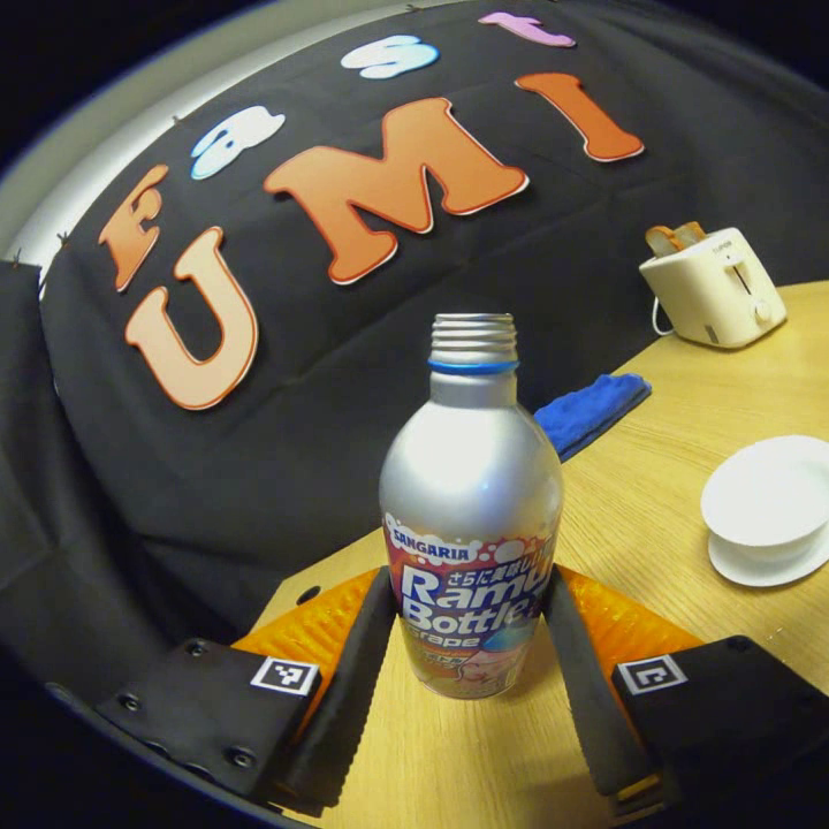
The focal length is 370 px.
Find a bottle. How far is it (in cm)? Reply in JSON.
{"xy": [473, 470], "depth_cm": 9.4}
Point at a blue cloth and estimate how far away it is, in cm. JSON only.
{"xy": [576, 418], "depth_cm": 45.5}
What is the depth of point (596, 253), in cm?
52.3
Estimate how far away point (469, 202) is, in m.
0.475
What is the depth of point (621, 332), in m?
0.567
